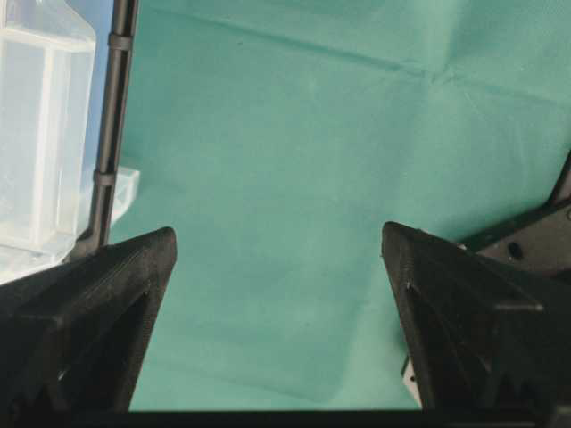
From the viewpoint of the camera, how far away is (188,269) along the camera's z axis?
0.385 m

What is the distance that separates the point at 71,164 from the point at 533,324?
18.1 cm

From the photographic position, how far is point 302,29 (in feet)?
1.051

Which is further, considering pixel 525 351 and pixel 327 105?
pixel 327 105

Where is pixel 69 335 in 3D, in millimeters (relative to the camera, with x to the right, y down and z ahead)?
(-36, 19, 98)

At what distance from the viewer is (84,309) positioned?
104 mm

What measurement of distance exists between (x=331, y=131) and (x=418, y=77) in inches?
2.27

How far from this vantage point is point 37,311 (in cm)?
9.2

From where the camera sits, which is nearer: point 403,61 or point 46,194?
point 46,194

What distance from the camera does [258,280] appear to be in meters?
0.384

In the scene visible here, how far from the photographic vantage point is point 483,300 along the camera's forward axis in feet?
0.318

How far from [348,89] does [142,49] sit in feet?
0.394

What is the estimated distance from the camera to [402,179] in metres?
0.350

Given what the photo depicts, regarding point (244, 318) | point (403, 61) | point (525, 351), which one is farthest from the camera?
point (244, 318)

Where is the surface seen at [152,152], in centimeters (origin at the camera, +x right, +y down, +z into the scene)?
(-8.0, -4.2, 35.6)

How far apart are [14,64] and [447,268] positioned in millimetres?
157

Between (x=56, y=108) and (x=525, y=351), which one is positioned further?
(x=56, y=108)

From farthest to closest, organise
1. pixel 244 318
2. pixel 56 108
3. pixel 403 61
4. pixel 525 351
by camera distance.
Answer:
pixel 244 318 → pixel 403 61 → pixel 56 108 → pixel 525 351

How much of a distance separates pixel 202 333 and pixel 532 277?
323 millimetres

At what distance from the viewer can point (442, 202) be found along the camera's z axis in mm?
354

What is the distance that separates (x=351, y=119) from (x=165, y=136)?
11.2 centimetres

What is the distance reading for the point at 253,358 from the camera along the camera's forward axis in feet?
1.342

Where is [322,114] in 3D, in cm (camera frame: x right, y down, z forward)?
(2.3, -6.3, 33.8)
